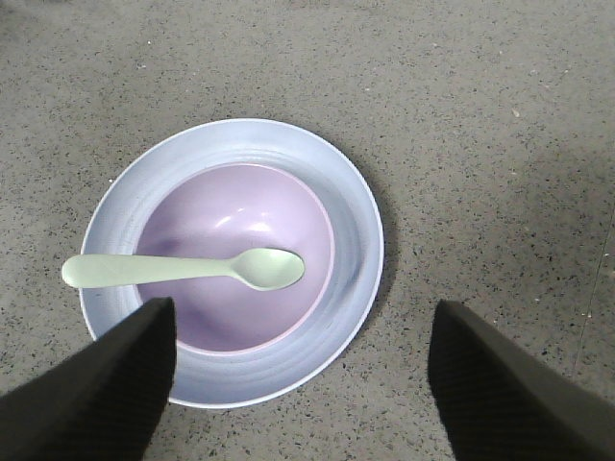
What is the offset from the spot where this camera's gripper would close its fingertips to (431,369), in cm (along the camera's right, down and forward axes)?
(3.2, 0.9, 0.1)

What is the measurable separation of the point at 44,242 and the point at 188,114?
0.530ft

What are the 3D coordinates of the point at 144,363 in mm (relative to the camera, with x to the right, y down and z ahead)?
(-33, 30, 98)

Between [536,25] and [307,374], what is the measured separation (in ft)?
1.263

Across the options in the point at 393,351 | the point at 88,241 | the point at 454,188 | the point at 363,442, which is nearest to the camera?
the point at 363,442

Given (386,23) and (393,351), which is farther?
(386,23)

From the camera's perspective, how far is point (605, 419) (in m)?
0.070

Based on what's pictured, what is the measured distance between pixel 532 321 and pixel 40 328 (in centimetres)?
34.9

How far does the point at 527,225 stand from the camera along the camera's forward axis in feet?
1.181

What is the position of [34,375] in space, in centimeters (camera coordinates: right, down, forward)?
(-19.0, 11.2, 33.7)

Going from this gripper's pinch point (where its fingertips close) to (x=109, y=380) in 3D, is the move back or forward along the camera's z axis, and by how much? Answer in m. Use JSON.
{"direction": "back", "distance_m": 0.039}

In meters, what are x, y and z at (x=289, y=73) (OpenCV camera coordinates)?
(-0.015, -0.134, 0.452)

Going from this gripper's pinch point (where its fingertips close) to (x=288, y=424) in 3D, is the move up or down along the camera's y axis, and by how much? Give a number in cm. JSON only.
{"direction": "down", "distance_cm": 10.5}

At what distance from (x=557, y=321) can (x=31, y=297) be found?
1.249 ft

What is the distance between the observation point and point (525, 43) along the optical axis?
44.4 centimetres

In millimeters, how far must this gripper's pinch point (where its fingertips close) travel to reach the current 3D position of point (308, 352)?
207

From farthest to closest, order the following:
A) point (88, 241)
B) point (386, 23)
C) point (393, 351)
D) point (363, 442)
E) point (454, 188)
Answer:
1. point (386, 23)
2. point (454, 188)
3. point (88, 241)
4. point (393, 351)
5. point (363, 442)

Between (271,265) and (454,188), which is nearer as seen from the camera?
(271,265)

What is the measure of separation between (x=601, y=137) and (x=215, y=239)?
319 mm

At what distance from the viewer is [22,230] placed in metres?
0.394

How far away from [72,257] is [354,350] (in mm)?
190

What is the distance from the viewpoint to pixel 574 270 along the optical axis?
0.341m

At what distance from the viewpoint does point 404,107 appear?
422 mm

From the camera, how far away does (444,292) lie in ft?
1.120

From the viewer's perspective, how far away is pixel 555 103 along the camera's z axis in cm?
41.0

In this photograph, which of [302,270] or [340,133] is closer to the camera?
[302,270]

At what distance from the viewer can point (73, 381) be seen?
0.257 ft
